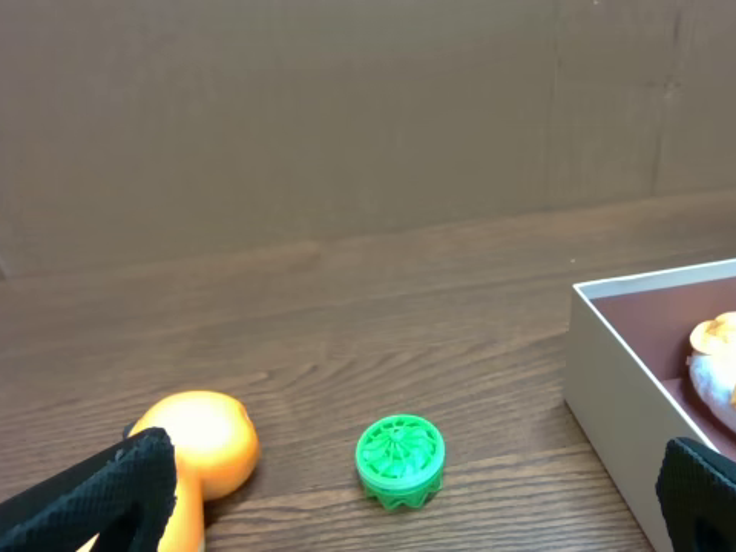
Query: Does the round green plastic spoked toy at 399,445 have a width below 2 cm? Yes or no?
Result: No.
Query: Which 3D move takes the orange toy at 201,416 to the round green plastic spoked toy at 399,445, stated as camera left/right, up/down and forward/back distances? Use centimetres. Positive means right and down and forward.
Result: 10.9, 2.0, 1.2
